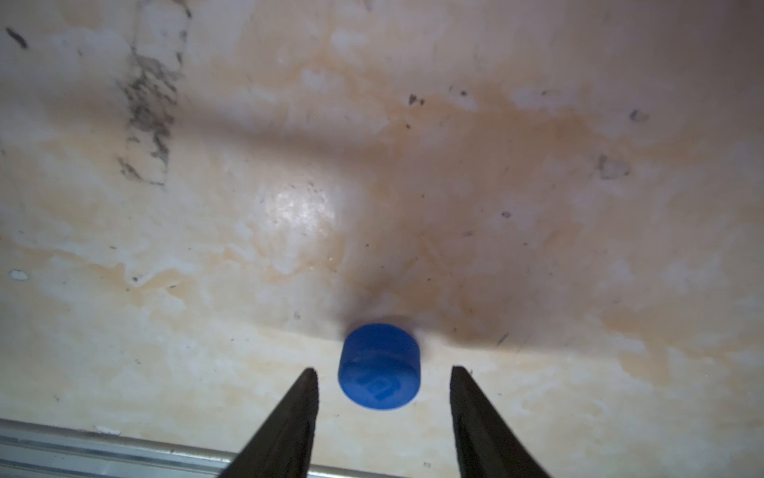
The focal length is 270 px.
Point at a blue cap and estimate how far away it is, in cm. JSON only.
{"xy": [380, 374], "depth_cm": 9.7}
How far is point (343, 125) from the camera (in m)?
0.076
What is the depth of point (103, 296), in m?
0.108
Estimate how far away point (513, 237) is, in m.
0.087
